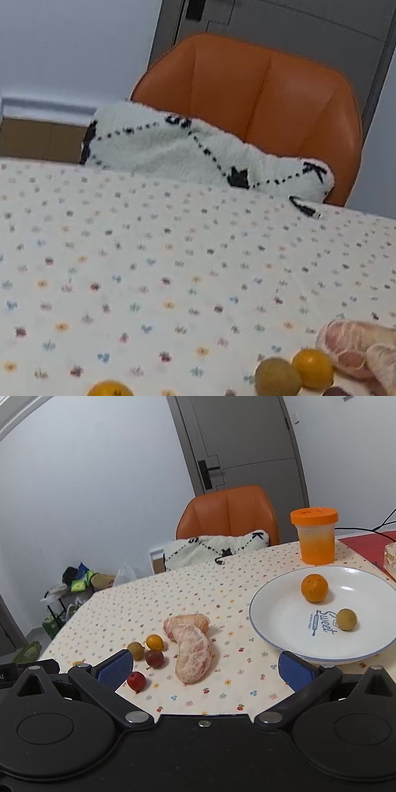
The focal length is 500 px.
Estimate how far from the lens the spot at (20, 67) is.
about 160.3cm
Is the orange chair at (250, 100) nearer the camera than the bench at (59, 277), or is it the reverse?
the bench
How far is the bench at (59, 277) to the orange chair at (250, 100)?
about 77.3cm
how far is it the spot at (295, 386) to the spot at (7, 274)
about 20.5cm
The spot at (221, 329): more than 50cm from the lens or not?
no
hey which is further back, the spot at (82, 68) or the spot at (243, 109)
the spot at (82, 68)
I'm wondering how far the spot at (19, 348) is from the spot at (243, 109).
about 84.5cm
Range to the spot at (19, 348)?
about 26.1cm
